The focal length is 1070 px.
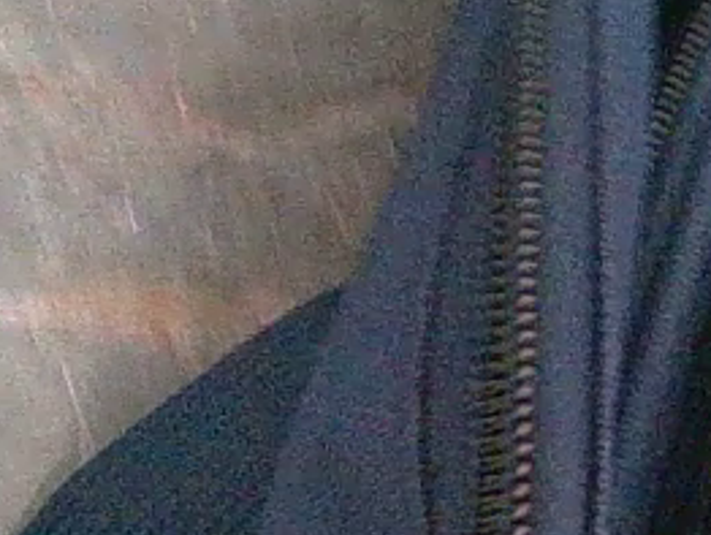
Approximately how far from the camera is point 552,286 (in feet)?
0.30

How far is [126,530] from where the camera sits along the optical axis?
15.6cm

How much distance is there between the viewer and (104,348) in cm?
17.2

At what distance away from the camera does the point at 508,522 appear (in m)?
0.08

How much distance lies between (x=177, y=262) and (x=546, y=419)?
0.340 feet

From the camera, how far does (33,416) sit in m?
0.17

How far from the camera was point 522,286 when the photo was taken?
0.299 ft

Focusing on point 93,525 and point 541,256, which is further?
point 93,525

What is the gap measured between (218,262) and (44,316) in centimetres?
2.8

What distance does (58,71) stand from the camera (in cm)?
17.7

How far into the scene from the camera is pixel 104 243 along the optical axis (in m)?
0.17

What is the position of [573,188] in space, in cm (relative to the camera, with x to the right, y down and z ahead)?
(2.0, -0.7, 9.6)

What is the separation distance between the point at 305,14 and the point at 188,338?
6.1cm

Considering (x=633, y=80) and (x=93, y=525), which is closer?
(x=633, y=80)

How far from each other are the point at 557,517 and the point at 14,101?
0.398ft

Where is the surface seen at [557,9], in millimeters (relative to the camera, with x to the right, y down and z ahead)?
(20, -25, 103)

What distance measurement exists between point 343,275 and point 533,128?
95mm

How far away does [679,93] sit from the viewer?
4.40 inches

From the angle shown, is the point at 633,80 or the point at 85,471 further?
the point at 85,471

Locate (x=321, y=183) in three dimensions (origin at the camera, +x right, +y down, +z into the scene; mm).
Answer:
(-5, -14, 191)

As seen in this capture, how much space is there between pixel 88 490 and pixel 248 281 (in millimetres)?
44
